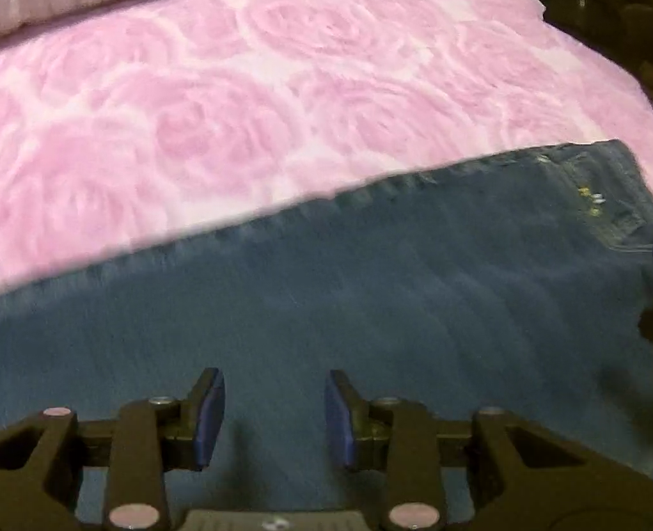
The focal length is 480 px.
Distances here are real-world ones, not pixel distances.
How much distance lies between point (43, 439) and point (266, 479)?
134 mm

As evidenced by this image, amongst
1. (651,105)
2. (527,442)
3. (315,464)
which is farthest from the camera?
(651,105)

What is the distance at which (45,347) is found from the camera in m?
0.20

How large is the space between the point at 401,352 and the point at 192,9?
0.35 meters

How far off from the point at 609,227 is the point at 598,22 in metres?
0.35

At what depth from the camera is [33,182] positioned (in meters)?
0.26

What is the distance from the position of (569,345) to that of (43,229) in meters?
0.31

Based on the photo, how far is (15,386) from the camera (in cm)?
19.0

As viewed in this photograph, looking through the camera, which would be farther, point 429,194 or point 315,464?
point 429,194

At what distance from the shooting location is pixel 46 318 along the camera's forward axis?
21.2 cm

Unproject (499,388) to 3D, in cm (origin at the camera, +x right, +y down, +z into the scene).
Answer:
(9.0, 6.2, 22.9)

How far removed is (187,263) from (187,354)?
0.05 m

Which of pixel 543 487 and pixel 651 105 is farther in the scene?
pixel 651 105

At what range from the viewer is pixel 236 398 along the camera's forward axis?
0.21 m

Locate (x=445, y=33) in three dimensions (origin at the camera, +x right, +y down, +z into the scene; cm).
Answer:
(12.5, -23.3, 43.5)

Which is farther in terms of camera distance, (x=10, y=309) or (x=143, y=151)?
(x=143, y=151)

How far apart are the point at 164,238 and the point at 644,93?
57.4cm

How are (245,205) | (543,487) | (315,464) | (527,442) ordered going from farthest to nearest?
(245,205) → (315,464) → (527,442) → (543,487)

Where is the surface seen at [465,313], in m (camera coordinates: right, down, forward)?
(0.076, 0.026, 0.252)

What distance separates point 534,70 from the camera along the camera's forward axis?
1.426ft

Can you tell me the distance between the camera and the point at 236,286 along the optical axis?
0.793 ft

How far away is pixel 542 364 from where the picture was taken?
9.46 inches

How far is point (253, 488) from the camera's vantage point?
18.8 cm
